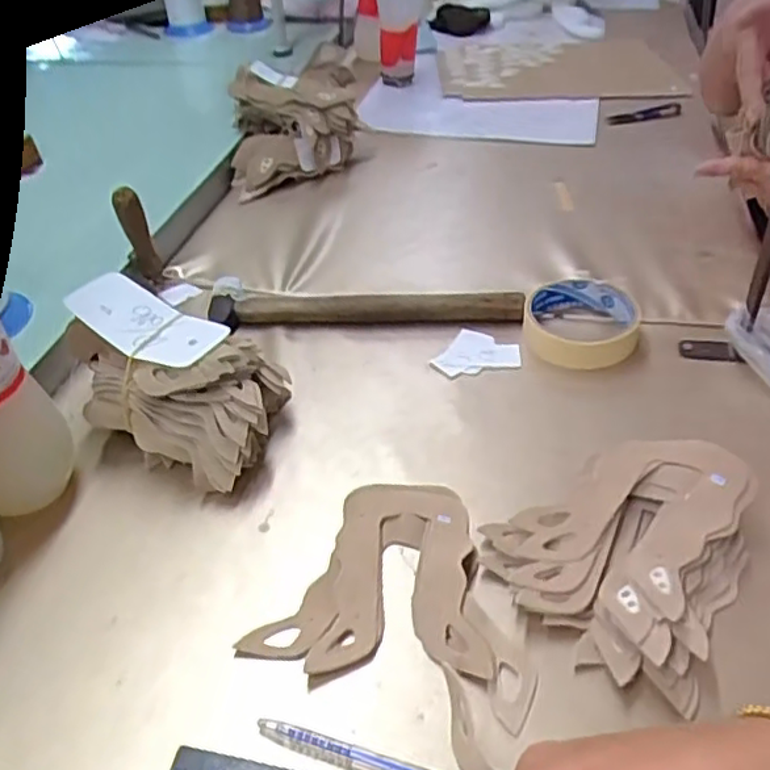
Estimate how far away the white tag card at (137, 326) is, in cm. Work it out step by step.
Edge pixels: (74, 290), (204, 355)
Actual span ≈ 9.4 cm
Apparent span = √((204 − 74)² + (355 − 290)²) = 145 px
Focal length ≈ 750 px
Depth = focal length × actual span ÷ apparent span = 750 × 9.4 ÷ 145 = 48.6 cm
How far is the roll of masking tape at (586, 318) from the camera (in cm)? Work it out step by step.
Edge pixels: (522, 323), (640, 323)
Actual span ≈ 9.1 cm
Apparent span = 640 − 522 = 118 px
Depth = focal length × actual span ÷ apparent span = 750 × 9.1 ÷ 118 = 57.8 cm
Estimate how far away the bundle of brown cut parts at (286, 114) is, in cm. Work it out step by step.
Edge pixels: (256, 60), (256, 199)
Actual span ≈ 15.1 cm
Apparent span = 199 − 60 = 139 px
Depth = focal length × actual span ÷ apparent span = 750 × 15.1 ÷ 139 = 81.5 cm
